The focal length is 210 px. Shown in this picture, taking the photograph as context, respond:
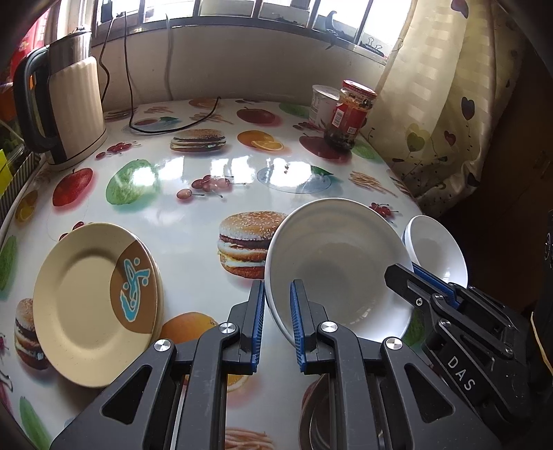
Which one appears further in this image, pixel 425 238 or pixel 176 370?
pixel 425 238

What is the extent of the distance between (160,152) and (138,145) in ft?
0.189

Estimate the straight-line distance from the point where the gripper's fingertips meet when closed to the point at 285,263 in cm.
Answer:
1.8

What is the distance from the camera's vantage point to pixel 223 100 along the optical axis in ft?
1.430

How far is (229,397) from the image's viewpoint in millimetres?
130

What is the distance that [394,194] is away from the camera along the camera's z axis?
1.088 feet

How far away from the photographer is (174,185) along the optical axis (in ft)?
0.799

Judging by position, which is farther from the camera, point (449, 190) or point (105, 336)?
point (449, 190)

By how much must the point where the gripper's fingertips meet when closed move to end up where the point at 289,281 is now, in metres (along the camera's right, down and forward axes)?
(0.010, -0.002, 0.009)

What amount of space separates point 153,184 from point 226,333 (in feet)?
0.774

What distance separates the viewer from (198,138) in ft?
1.037

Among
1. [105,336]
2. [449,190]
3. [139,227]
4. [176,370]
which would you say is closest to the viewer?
[176,370]

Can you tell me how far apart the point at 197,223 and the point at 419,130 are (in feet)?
1.744

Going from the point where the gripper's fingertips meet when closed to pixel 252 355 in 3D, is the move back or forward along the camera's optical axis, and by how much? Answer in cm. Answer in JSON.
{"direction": "back", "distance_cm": 6.0}

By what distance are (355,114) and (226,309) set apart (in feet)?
1.174

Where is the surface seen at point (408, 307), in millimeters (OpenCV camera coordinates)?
(94, 53, 121)

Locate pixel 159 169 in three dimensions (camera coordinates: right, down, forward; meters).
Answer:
(-0.161, -0.088, 0.256)

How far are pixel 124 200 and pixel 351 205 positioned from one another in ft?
0.832

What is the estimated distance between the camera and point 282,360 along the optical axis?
156mm

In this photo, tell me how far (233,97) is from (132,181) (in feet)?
1.216

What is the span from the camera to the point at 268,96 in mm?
478

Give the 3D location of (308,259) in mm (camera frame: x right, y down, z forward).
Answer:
(23, 19, 149)

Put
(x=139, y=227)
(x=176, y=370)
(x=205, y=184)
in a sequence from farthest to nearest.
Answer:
(x=205, y=184)
(x=139, y=227)
(x=176, y=370)

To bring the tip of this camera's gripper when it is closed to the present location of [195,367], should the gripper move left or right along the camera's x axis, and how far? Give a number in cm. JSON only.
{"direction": "left", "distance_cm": 2.6}

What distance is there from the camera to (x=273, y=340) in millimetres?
166

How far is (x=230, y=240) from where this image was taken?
8.49 inches

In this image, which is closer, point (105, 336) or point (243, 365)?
point (243, 365)
